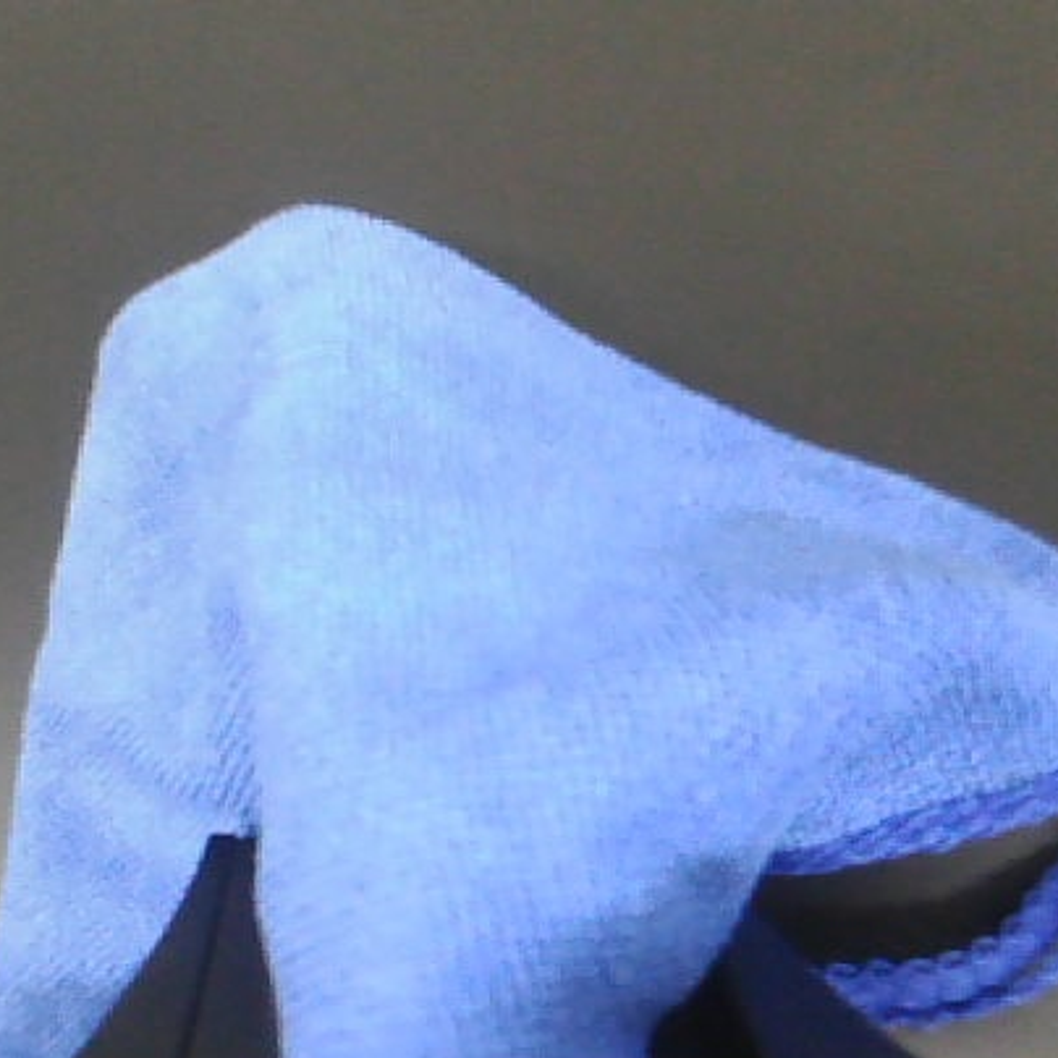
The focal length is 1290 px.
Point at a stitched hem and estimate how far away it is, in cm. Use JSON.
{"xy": [1025, 917], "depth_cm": 12.6}
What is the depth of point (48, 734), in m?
0.12
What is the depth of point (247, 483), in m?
0.13
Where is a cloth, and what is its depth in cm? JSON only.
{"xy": [501, 789], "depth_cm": 10.4}
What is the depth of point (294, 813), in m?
0.10
